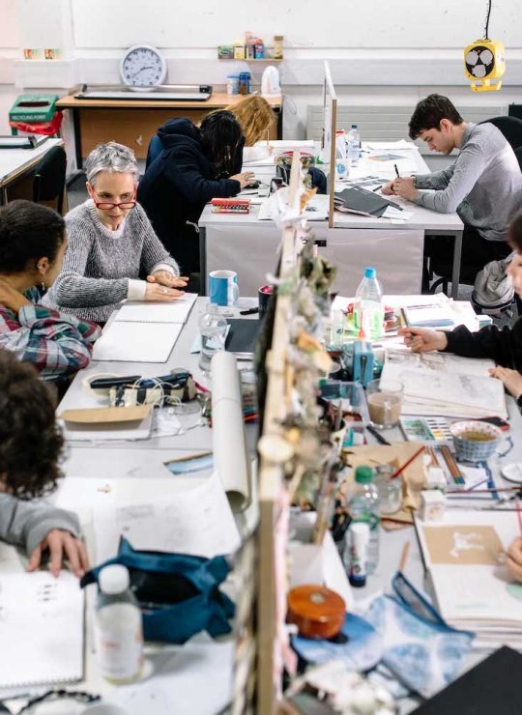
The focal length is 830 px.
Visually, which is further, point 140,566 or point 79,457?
point 79,457

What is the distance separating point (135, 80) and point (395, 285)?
3.79m

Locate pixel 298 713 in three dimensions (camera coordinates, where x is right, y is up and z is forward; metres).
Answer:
(0.05, -0.46, 1.08)

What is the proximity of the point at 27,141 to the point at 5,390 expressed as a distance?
13.0 feet

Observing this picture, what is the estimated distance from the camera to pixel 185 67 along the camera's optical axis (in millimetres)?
6488

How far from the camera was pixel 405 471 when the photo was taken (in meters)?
1.74

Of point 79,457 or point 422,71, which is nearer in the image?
point 79,457

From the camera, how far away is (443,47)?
635 centimetres

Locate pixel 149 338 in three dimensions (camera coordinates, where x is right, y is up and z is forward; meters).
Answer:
(-0.33, 0.06, 2.47)

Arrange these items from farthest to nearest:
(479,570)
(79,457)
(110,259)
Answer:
(110,259) > (79,457) > (479,570)

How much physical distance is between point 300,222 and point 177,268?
1258 millimetres

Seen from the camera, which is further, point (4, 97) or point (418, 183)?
point (4, 97)

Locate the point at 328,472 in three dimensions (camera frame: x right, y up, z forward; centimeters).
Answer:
(12, -21, 152)

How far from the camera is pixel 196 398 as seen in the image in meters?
2.11

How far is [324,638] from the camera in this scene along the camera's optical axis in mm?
1242

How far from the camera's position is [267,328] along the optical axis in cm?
157

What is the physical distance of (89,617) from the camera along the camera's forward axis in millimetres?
1362

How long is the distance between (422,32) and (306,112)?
3.47ft

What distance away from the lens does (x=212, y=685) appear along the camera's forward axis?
4.05 ft

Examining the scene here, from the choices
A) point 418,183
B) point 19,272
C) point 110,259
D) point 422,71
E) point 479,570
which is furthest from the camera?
point 422,71

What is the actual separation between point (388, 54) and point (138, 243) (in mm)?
4126

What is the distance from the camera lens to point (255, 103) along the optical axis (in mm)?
4391

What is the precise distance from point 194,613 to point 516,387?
1200 mm
